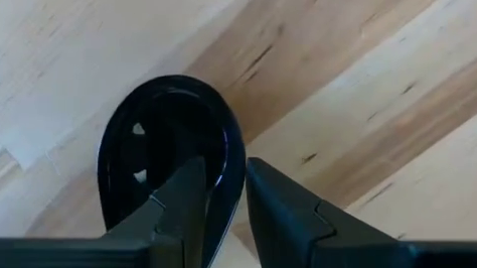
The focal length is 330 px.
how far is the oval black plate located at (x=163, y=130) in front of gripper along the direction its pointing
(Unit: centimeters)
0.8 cm.
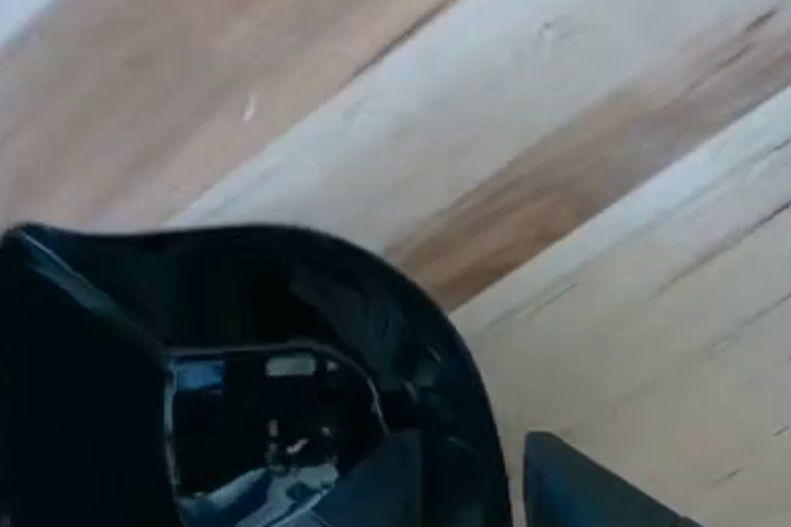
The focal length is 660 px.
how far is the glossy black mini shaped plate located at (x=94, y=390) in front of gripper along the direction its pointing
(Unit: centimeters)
0.9 cm.
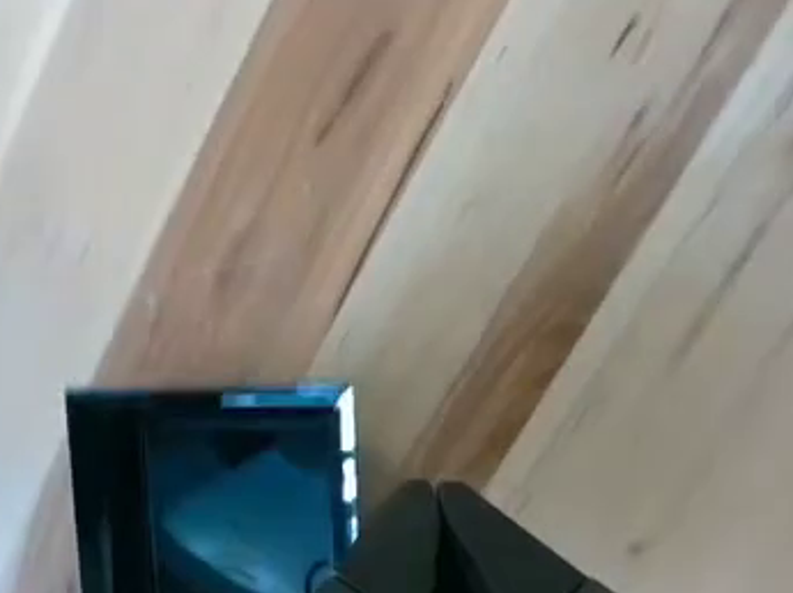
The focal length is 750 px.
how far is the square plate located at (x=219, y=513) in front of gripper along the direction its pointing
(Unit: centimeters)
3.8 cm.
